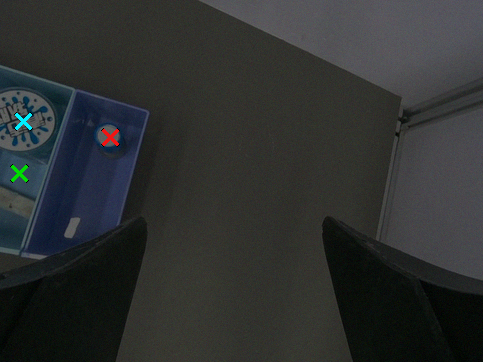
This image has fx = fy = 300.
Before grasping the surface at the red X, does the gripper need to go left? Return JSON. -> {"estimate": true}
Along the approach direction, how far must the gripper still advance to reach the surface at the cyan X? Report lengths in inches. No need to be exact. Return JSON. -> {"estimate_in": 6}
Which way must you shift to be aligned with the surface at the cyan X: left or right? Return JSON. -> {"estimate": "left"}
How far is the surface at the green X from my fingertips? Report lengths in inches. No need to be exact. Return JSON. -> {"estimate_in": 12}
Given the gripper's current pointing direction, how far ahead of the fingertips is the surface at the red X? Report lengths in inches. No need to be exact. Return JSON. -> {"estimate_in": 6}
